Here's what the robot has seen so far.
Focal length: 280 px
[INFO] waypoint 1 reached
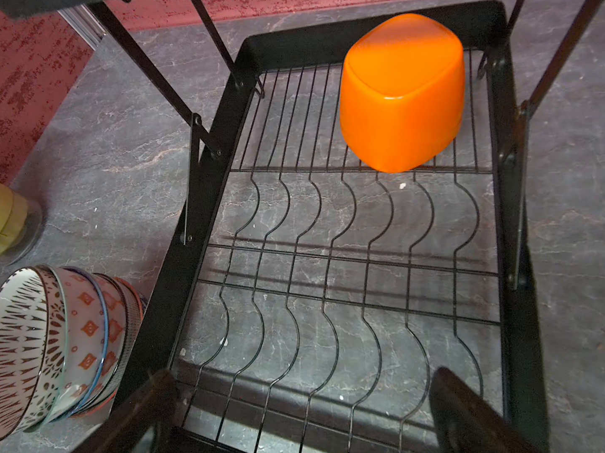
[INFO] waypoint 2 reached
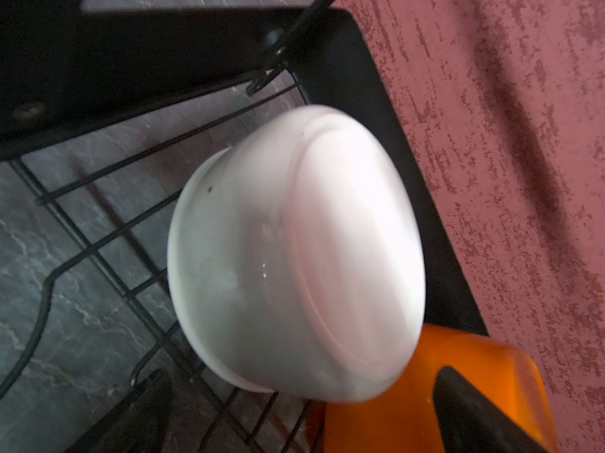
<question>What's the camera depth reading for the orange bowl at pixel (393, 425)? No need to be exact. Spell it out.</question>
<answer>Twelve centimetres</answer>
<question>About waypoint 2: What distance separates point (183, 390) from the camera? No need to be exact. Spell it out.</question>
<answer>Twelve centimetres</answer>
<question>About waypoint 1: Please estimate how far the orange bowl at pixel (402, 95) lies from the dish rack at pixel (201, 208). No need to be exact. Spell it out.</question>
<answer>Twenty-one centimetres</answer>
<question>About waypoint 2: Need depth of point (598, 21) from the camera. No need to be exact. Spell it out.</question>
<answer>Twenty-two centimetres</answer>
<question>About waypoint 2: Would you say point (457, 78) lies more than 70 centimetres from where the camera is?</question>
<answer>No</answer>
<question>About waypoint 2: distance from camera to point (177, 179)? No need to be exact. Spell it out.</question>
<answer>Fourteen centimetres</answer>
